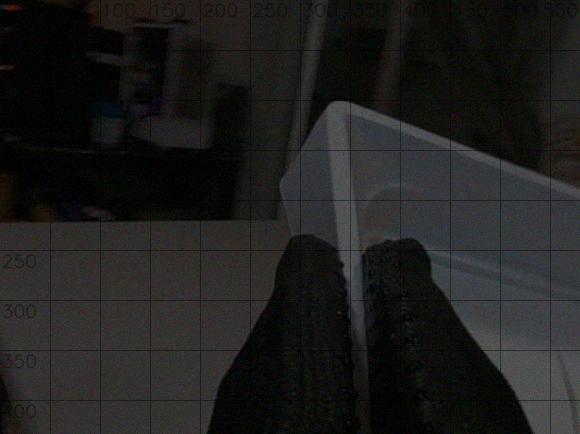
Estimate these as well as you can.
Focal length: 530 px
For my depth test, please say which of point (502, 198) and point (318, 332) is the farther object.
Point (502, 198).
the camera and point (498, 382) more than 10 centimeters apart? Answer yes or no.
No.
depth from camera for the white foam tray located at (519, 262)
17.8 centimeters.
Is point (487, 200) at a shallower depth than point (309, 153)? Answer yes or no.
No.
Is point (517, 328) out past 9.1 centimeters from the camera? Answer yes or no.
Yes.
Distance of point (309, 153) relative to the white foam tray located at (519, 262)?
9.2 centimeters.
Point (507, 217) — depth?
16.5 centimeters.
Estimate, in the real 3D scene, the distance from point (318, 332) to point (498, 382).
2.3 centimeters.
